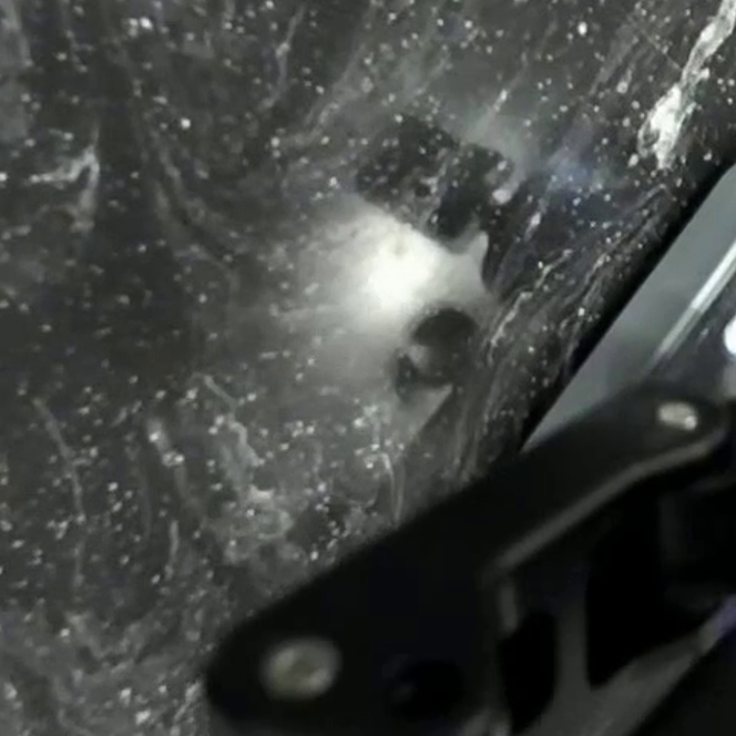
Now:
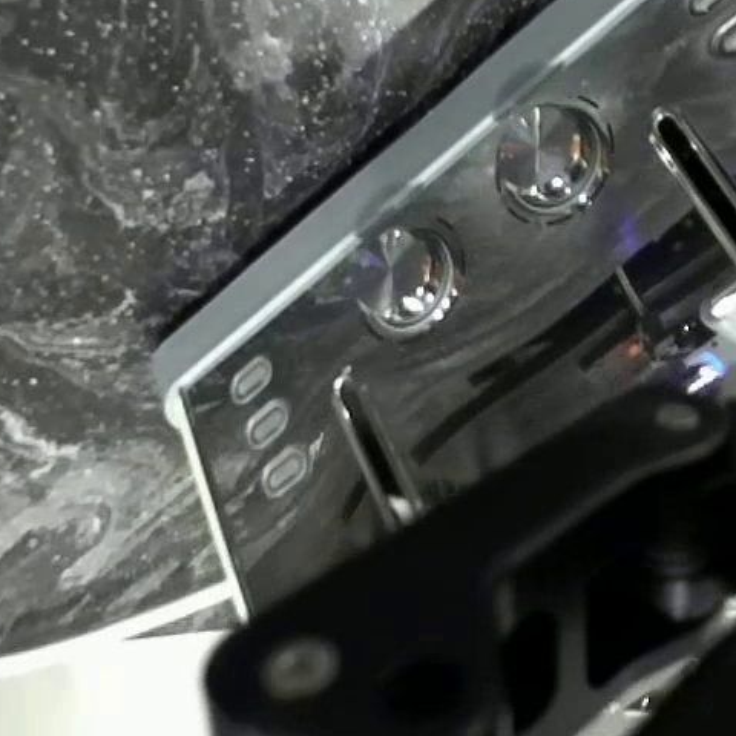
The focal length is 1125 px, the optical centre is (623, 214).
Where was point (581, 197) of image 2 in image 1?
hidden
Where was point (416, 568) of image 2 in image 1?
on the gripper
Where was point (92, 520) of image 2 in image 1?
out of view
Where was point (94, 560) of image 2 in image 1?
out of view
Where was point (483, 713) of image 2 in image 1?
on the gripper
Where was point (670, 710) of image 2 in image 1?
on the gripper
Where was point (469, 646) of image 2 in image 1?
on the gripper
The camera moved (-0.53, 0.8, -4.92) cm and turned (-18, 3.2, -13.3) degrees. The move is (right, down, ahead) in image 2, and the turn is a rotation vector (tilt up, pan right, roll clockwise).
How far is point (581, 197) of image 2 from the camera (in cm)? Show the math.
Match in image 1: hidden, so can't triangulate
Depth ≈ 33.1 cm
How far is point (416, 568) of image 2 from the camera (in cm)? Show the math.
Match in image 1: it moves with the camera, so can't triangulate
Depth ≈ 9.6 cm
